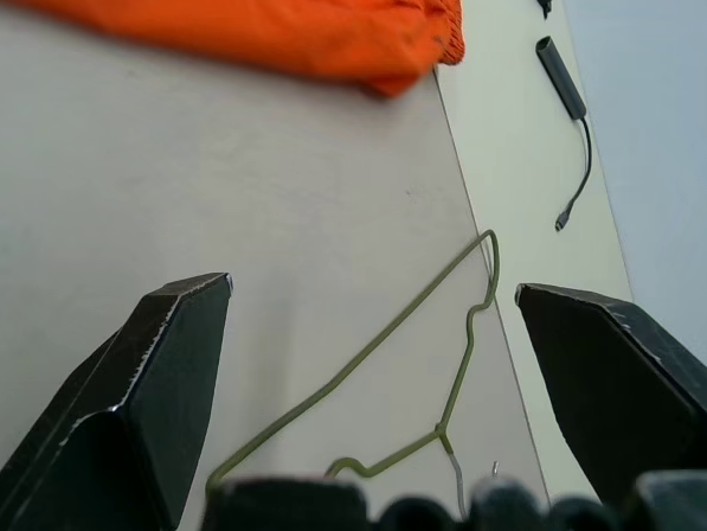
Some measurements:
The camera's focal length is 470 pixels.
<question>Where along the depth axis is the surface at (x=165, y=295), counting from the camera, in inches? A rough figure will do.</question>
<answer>3 in from the camera.</answer>
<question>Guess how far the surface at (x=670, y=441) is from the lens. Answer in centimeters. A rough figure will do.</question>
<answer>The surface at (x=670, y=441) sits about 6 cm away.</answer>
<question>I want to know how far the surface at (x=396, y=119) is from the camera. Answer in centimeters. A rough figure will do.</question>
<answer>It's 29 cm away.</answer>
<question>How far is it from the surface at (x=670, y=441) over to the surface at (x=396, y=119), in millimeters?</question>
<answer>Close to 255 mm.</answer>
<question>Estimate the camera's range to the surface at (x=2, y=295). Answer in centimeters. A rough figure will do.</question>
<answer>Roughly 13 cm from the viewpoint.</answer>
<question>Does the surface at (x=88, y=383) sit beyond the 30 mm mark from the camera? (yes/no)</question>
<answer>Yes</answer>
